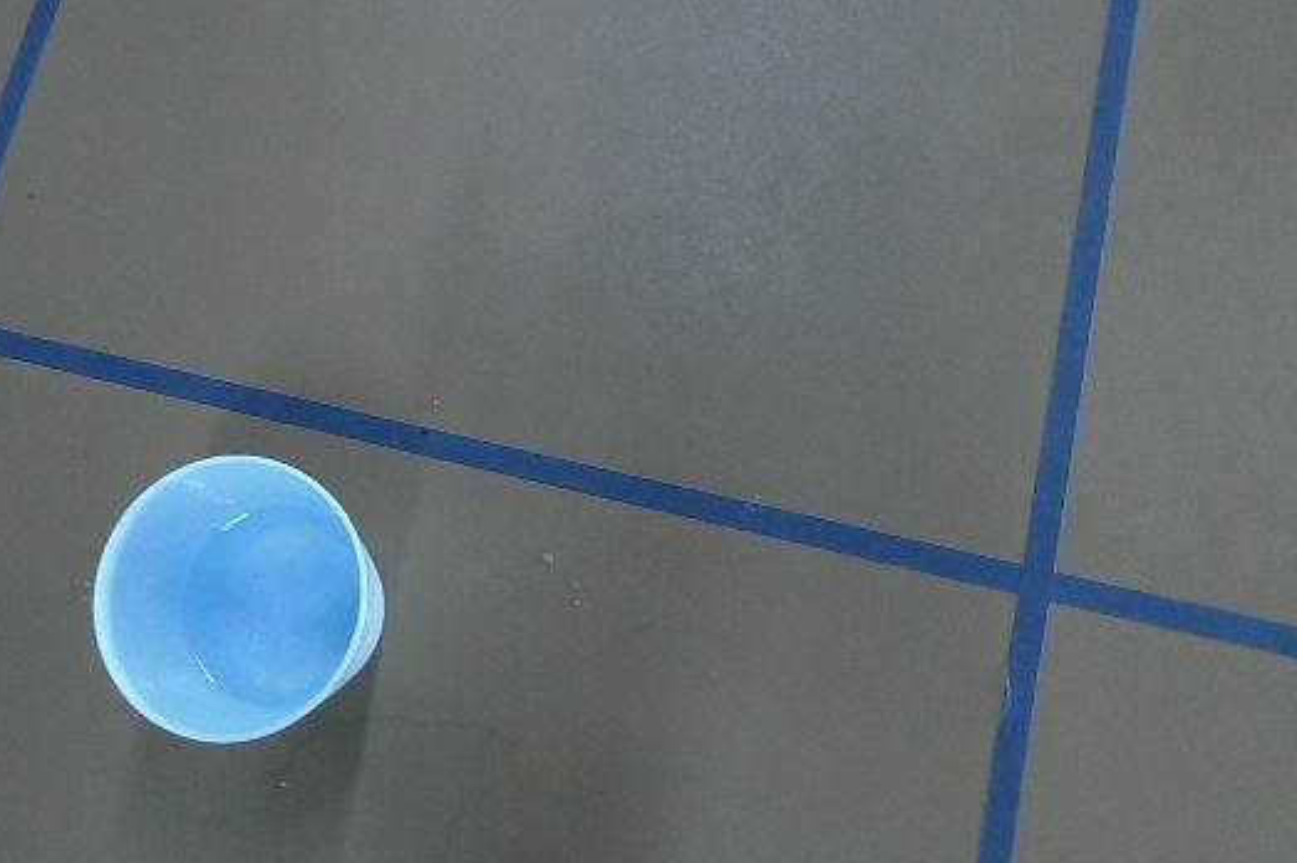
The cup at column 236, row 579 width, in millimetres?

95

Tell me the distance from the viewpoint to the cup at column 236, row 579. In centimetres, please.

40.0

